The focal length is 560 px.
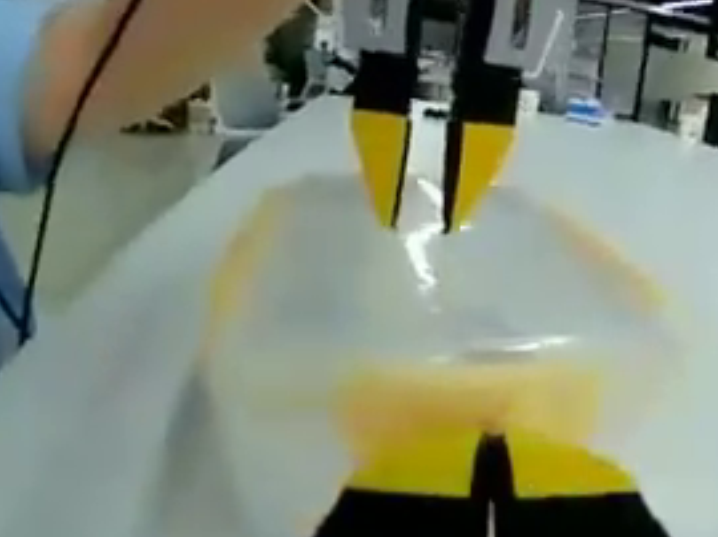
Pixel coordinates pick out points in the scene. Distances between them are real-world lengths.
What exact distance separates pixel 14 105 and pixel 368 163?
27.3cm

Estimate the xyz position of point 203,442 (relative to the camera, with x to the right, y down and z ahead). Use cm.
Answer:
(-6.5, 7.0, 21.2)

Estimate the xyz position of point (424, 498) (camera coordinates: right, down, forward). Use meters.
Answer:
(0.009, 0.039, 0.089)

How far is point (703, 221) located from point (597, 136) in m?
0.767

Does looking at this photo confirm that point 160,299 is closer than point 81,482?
No

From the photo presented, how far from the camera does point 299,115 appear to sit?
3.907ft

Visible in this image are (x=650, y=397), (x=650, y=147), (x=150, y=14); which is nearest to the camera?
(x=650, y=397)

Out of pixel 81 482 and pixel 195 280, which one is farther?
pixel 195 280

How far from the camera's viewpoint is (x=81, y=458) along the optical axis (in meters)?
0.192

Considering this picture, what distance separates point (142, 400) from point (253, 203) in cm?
32.6

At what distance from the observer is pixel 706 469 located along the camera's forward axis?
0.189 m

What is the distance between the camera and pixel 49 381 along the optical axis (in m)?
0.234

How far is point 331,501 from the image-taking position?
0.188m

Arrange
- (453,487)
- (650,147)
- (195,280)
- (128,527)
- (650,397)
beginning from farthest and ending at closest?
(650,147), (195,280), (650,397), (128,527), (453,487)

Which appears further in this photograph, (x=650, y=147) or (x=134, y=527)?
(x=650, y=147)

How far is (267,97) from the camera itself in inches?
70.35

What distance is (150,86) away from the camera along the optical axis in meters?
0.321

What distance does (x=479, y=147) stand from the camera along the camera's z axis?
0.663 feet

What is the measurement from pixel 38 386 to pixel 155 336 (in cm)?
7.5

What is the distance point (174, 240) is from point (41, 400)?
218 millimetres

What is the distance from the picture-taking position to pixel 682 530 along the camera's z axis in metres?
0.160

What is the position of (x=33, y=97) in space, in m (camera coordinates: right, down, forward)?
(-0.225, -0.101, 0.316)

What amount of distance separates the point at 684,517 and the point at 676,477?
25 mm
